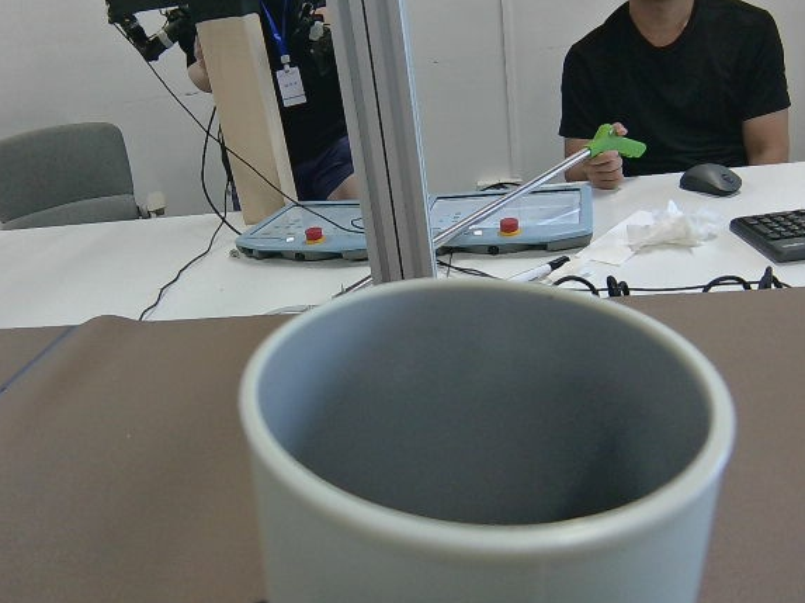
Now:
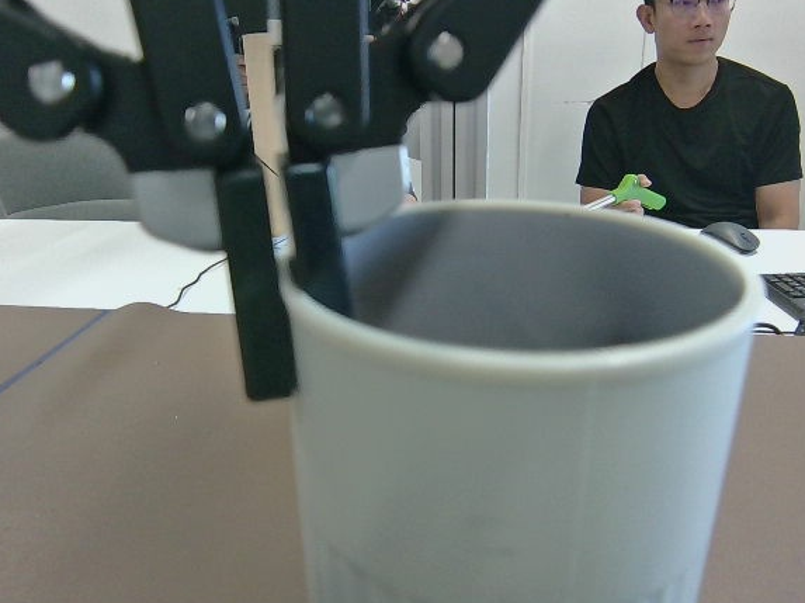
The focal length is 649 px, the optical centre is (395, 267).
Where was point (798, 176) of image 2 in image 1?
[785, 105]
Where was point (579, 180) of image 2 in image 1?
[562, 132]
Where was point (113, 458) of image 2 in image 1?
[65, 486]
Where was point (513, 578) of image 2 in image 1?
out of view
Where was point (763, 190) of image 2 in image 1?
[750, 123]
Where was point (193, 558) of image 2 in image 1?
[132, 586]
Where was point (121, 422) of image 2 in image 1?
[76, 446]
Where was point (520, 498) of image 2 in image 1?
out of view
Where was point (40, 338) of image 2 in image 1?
[5, 363]
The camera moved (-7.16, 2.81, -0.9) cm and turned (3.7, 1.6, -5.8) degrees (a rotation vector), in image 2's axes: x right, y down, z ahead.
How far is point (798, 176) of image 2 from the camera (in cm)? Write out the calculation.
Same point in image 1: (785, 105)
Lens distortion: small
Corrected for the turn = (785, 105) rotated by (-3.7, -1.6, 5.8) degrees = (768, 189)
Shift in x = 768 - 798 = -30 px
Pixels from centre = 768 - 395 = 373 px
Depth = (focal length * move right - pixels from centre * move ahead) / shift = (649 * (-7.16) - 373 * (-0.9)) / (-30) = (-4646.84 - (-335.7)) / (-30) = -4311.14 / (-30) = 143.7 cm
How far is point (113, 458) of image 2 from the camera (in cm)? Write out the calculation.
Same point in image 1: (65, 486)
Lens distortion: small
Corrected for the turn = (65, 486) rotated by (-3.7, -1.6, 5.8) degrees = (10, 500)
Shift in x = 10 - 113 = -103 px
Pixels from centre = 10 - 395 = -385 px
Depth = (focal length * move right - pixels from centre * move ahead) / shift = (649 * (-7.16) - (-385) * (-0.9)) / (-103) = (-4646.84 - 346.5) / (-103) = -4993.34 / (-103) = 48.5 cm
